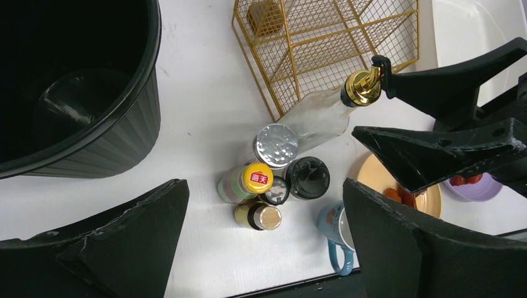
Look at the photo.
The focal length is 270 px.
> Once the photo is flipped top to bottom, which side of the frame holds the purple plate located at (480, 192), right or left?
right
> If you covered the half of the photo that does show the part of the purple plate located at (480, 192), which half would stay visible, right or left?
left
